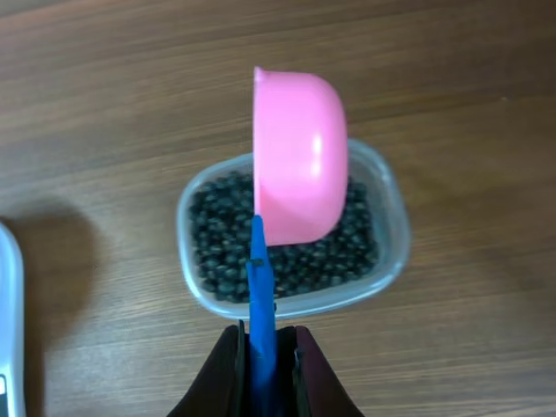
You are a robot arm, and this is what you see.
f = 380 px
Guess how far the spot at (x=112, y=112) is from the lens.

Roughly 0.393 m.

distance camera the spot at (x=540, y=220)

Roughly 0.322 m.

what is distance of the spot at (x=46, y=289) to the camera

Roughly 0.346 m.

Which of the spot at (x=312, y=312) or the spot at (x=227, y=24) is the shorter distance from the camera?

The spot at (x=312, y=312).

